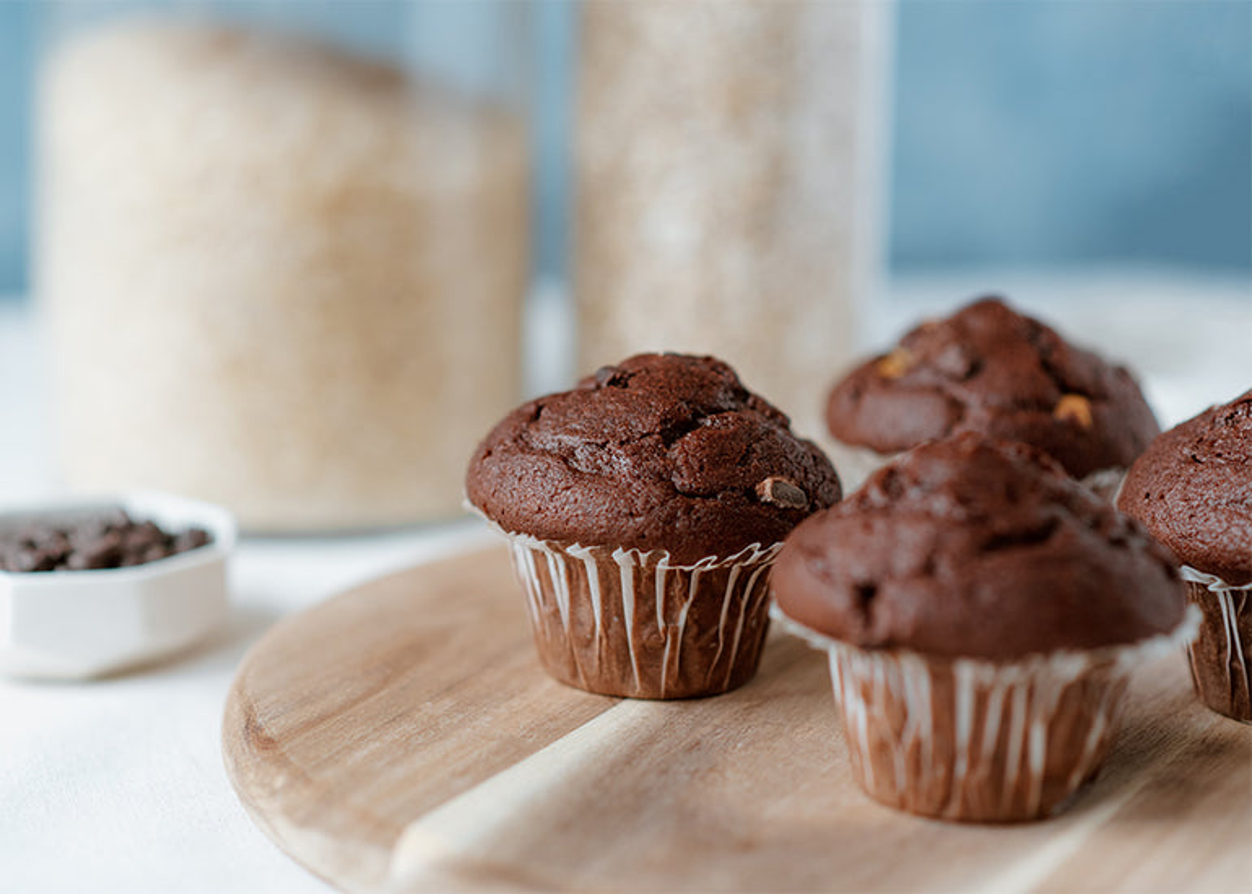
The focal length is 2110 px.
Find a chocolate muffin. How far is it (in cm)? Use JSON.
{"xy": [978, 624], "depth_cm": 35.5}
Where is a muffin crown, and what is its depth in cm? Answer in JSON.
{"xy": [978, 559], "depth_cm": 36.0}
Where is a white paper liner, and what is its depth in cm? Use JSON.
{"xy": [982, 724], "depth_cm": 37.0}
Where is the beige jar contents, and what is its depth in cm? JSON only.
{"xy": [275, 272], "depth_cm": 55.3}
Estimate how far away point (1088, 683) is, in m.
0.37
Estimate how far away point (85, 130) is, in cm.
55.7
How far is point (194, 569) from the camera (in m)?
0.47
